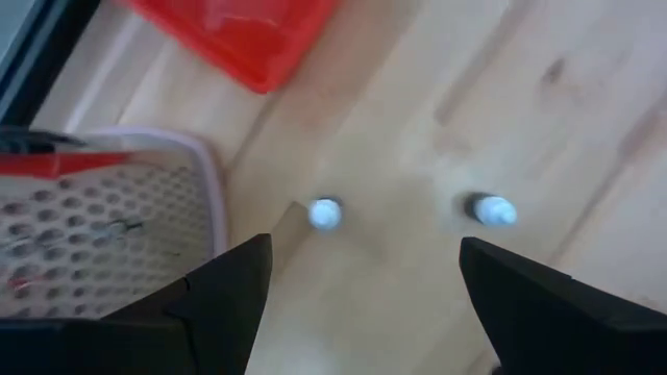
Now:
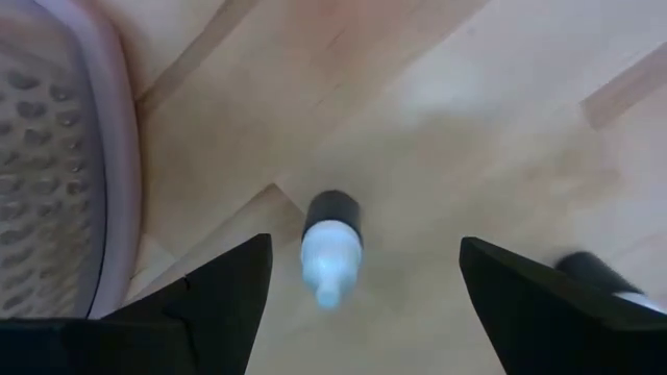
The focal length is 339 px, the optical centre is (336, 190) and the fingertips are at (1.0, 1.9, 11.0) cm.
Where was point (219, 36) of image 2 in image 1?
[256, 135]
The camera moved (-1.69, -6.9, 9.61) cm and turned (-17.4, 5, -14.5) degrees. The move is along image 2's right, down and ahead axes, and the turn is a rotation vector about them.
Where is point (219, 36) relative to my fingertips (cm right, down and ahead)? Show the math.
Same point in image 1: (256, 135)
Lens distortion: small
Corrected for the turn = (256, 135) rotated by (17.4, -5, 14.5) degrees = (246, -8)
Shift in y = -8 - 36 = -44 px
Pixels from centre = -8 - 190 = -198 px
Depth = (focal length * move down - pixels from centre * move ahead) / shift = (339 * (-6.9) - (-198) * 9.61) / (-44) = (-2339.1 - (-1902.78)) / (-44) = -436.32 / (-44) = 9.9 cm
Right of the camera = (x - centre x) * depth / focal length = (219 - 336) * 9.9 / 339 = -3.4 cm
Down from the camera = (y - centre y) * depth / focal length = (36 - 190) * 9.9 / 339 = -4.5 cm
Offset = (right, down, depth) - fingertips = (-3.4, -4.5, 9.9) - (1.0, 1.9, 11.0) = (-4.4, -6.4, -1.1) cm
Between the fingers? no
